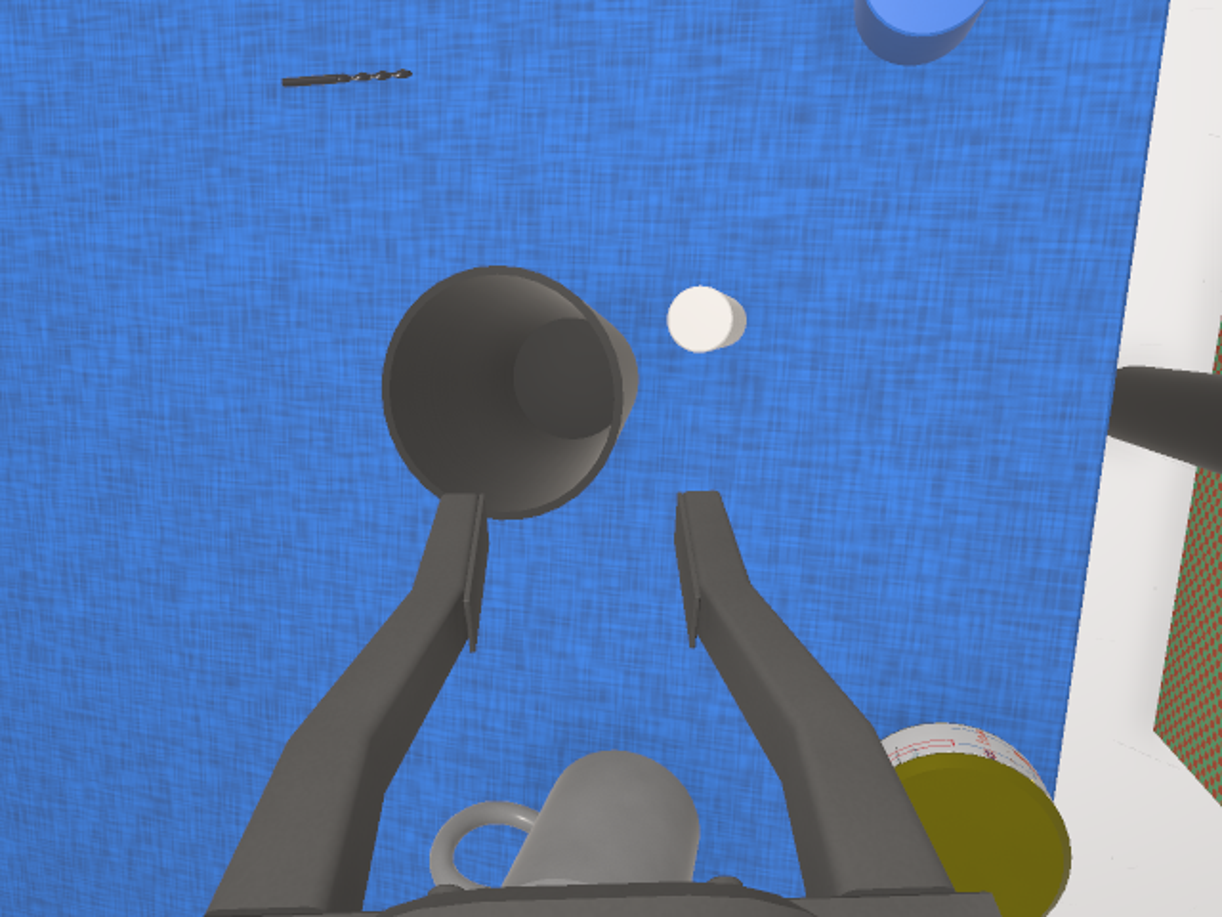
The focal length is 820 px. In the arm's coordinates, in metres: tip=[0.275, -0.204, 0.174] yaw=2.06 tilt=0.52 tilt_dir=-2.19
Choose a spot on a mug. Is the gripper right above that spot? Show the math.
Mug: at (589, 828)
Spot straight below the gripper: (679, 429)
Gap right in the picture ≈ -0.028 m
Gap up in the picture ≈ -0.156 m
Picture right, in the arm's axes = (cos(yaw), sin(yaw)) = (cos(2.06), sin(2.06)) = (-0.470, 0.883)
Picture up, in the arm's axes = (-sin(yaw), cos(yaw)) = (-0.883, -0.470)
Move = gap right × picture right + gap up × picture up = -0.028 × (-0.470, 0.883) + (-0.156) × (-0.883, -0.470) = (0.151, 0.049) m
New position = tip + move = (0.275, -0.204) + (0.151, 0.049) = (0.426, -0.155) m
Distance to move = √(0.151² + 0.049²) = 0.159 m
Lined up (within 0.02 m)? 0.159 ≥ 0.02, so no
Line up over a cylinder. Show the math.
Cylinder: at (705, 319)
Spot straight below the gripper: (679, 429)
Gap right in the picture ≈ 0.020 m
Gap up in the picture ≈ 0.047 m
Picture right, in the arm's axes = (cos(yaw), sin(yaw)) = (cos(2.06), sin(2.06)) = (-0.470, 0.883)
Picture up, in the arm's axes = (-sin(yaw), cos(yaw)) = (-0.883, -0.470)
Move = gap right × picture right + gap up × picture up = 0.020 × (-0.470, 0.883) + 0.047 × (-0.883, -0.470) = (-0.051, -0.004) m
New position = tip + move = (0.275, -0.204) + (-0.051, -0.004) = (0.224, -0.208) m
Distance to move = √((-0.051)² + (-0.004)²) = 0.051 m
Already lined up (within 0.02 m)? 0.051 ≥ 0.02, so no
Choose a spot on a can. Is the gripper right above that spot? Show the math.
Can: at (986, 814)
Spot straight below the gripper: (679, 429)
Gap right in the picture ≈ 0.128 m
Gap up in the picture ≈ -0.149 m
Picture right, in the arm's axes = (cos(yaw), sin(yaw)) = (cos(2.06), sin(2.06)) = (-0.470, 0.883)
Picture up, in the arm's axes = (-sin(yaw), cos(yaw)) = (-0.883, -0.470)
Move = gap right × picture right + gap up × picture up = 0.128 × (-0.470, 0.883) + (-0.149) × (-0.883, -0.470) = (0.071, 0.183) m
New position = tip + move = (0.275, -0.204) + (0.071, 0.183) = (0.346, -0.021) m
Distance to move = √(0.071² + 0.183²) = 0.196 m
Lined up (within 0.02 m)? 0.196 ≥ 0.02, so no
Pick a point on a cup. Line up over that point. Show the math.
Cup: at (506, 390)
Spot straight below the gripper: (679, 429)
Gap right in the picture ≈ -0.076 m
Gap up in the picture ≈ 0.018 m
Picture right, in the arm's axes = (cos(yaw), sin(yaw)) = (cos(2.06), sin(2.06)) = (-0.470, 0.883)
Picture up, in the arm's axes = (-sin(yaw), cos(yaw)) = (-0.883, -0.470)
Move = gap right × picture right + gap up × picture up = -0.076 × (-0.470, 0.883) + 0.018 × (-0.883, -0.470) = (0.020, -0.076) m
New position = tip + move = (0.275, -0.204) + (0.020, -0.076) = (0.295, -0.280) m
Distance to move = √(0.020² + (-0.076)²) = 0.079 m
Already lined up (within 0.02 m)? 0.079 ≥ 0.02, so no
